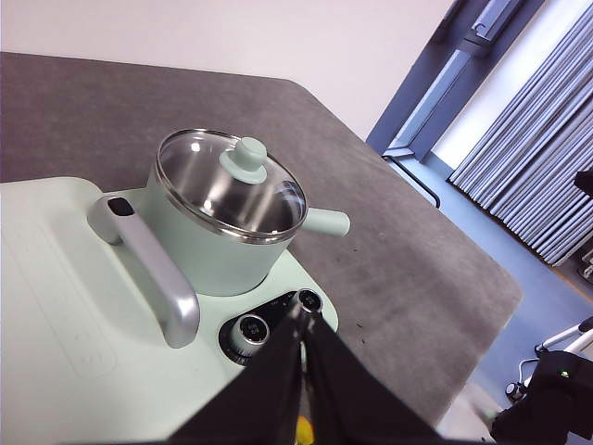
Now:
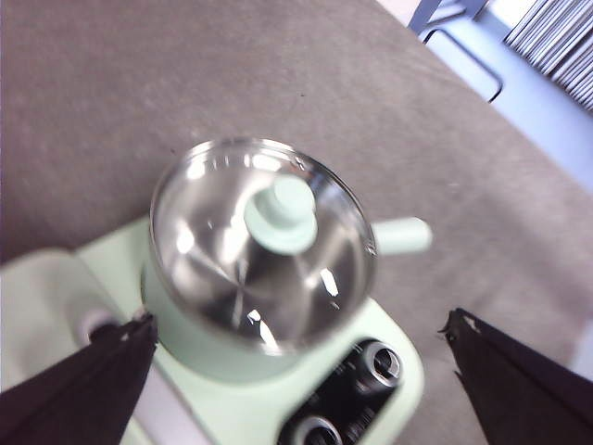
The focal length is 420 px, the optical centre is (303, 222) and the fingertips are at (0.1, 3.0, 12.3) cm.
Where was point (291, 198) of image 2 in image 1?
[252, 148]
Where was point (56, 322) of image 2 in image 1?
[77, 210]
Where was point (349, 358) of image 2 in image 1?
[282, 298]
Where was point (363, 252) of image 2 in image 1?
[297, 205]
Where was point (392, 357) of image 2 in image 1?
[315, 298]
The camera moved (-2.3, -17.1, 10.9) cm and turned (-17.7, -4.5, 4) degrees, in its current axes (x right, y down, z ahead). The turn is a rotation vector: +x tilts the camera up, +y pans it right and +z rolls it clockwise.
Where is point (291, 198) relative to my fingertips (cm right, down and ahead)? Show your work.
In image 1: (252, 148)
Lens distortion: small
Corrected for the turn = (252, 148) rotated by (17.7, 4.5, -4) degrees = (271, 6)
Disparity in y = 6 - 198 = -192 px
Pixels from centre = 6 - 222 = -216 px
Depth = (focal length * move down - pixels from centre * move ahead) / disparity = (420 * (-17.1) - (-216) * 10.9) / (-192) = (-7182 - (-2354.4)) / (-192) = -4827.6 / (-192) = 25.1 cm
Right of the camera = (x - centre x) * depth / focal length = (291 - 303) * 25.1 / 420 = -0.7 cm
Down from the camera = (y - centre y) * depth / focal length = (198 - 222) * 25.1 / 420 = -1.4 cm
Offset = (right, down, depth) - fingertips = (-0.7, -1.4, 25.1) - (0.1, 3.0, 12.3) = (-0.8, -4.4, 12.8) cm
Between the fingers? no
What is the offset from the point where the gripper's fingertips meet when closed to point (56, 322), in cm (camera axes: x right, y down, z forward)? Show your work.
In image 1: (77, 210)
Lens distortion: small
Corrected for the turn = (77, 210) rotated by (17.7, 4.5, -4) degrees = (103, 93)
Disparity in y = 93 - 322 = -229 px
Pixels from centre = 93 - 222 = -129 px
Depth = (focal length * move down - pixels from centre * move ahead) / disparity = (420 * (-17.1) - (-129) * 10.9) / (-229) = (-7182 - (-1406.1)) / (-229) = -5775.9 / (-229) = 25.2 cm
Right of the camera: about -14.7 cm
Down from the camera: about 5.9 cm
Offset = (right, down, depth) - fingertips = (-14.7, 5.9, 25.2) - (0.1, 3.0, 12.3) = (-14.8, 2.9, 12.9) cm
Between the fingers? no
